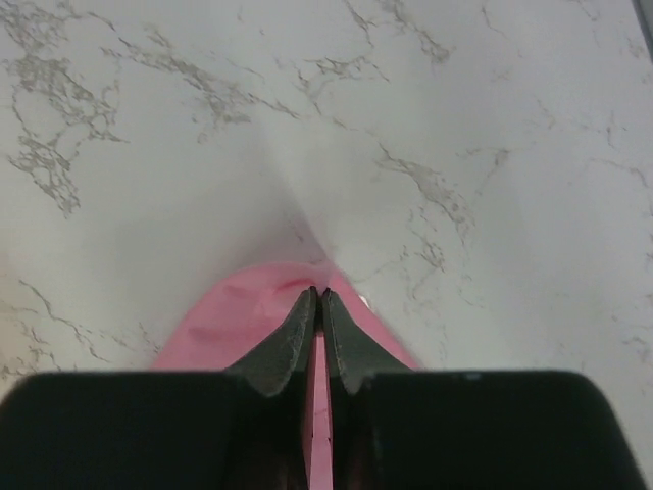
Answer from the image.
Q: What's the depth to the point at [634, 447]?
a. 0.420 metres b. 0.691 metres c. 0.255 metres
A: c.
Q: What's the depth to the point at [510, 60]?
a. 0.245 metres b. 0.053 metres c. 0.114 metres d. 0.526 metres
A: a.
Q: What's the depth to the point at [263, 152]?
a. 0.077 metres b. 0.135 metres c. 0.237 metres d. 0.044 metres
A: c.
